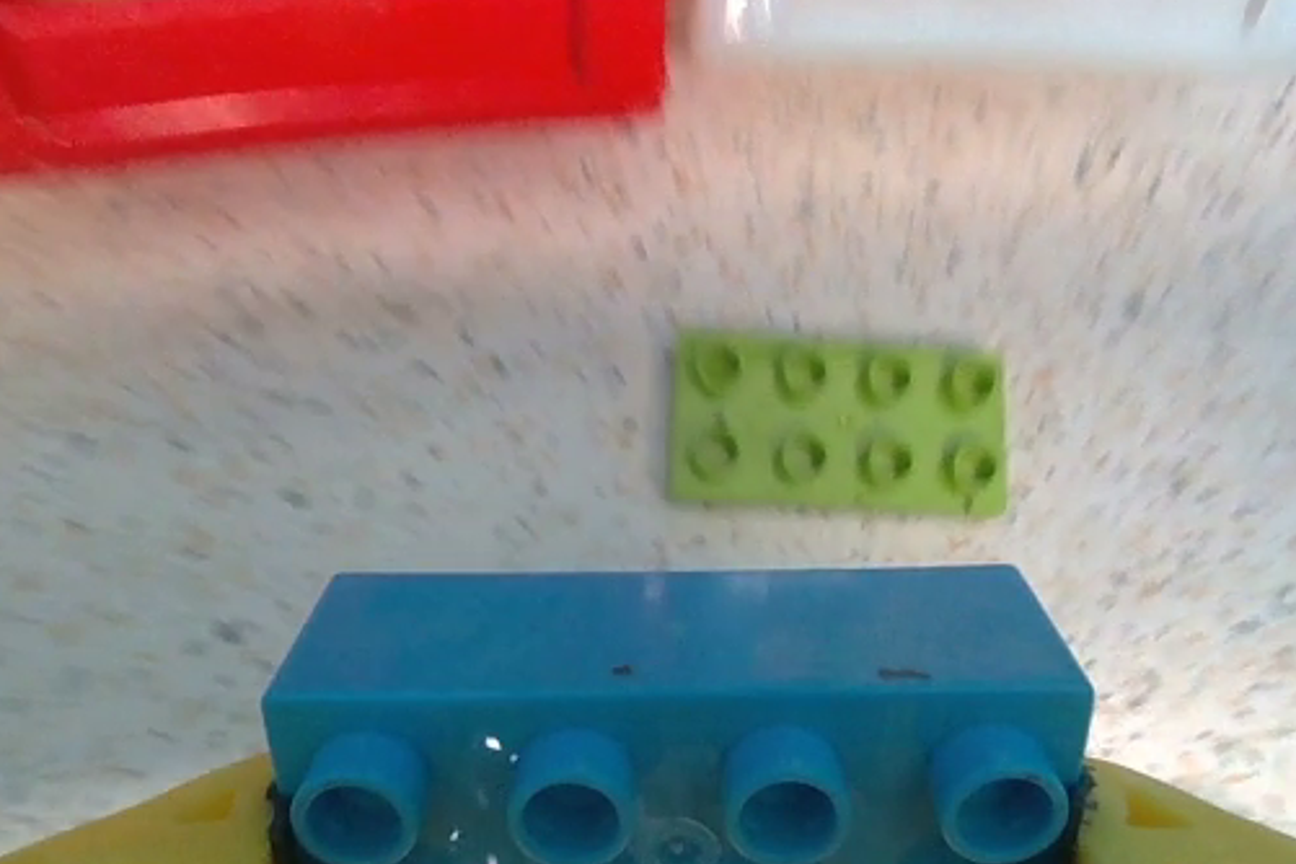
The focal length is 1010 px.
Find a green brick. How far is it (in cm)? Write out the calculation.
Position in the image: (782, 420)
Edges: (675, 414), (1005, 434)
Span in pixels = √((1005 − 675)² + (434 − 414)²) = 331 px
Actual span ≈ 6.3 cm
Distance = focal length × actual span ÷ span in pixels = 1010 × 6.3 ÷ 331 = 19.2 cm
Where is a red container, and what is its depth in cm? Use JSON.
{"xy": [529, 16], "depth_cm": 16.5}
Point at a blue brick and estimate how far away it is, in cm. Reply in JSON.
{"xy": [787, 782], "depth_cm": 7.7}
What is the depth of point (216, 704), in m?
0.18
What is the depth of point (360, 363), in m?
0.19
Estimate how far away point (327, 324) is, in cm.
19.2
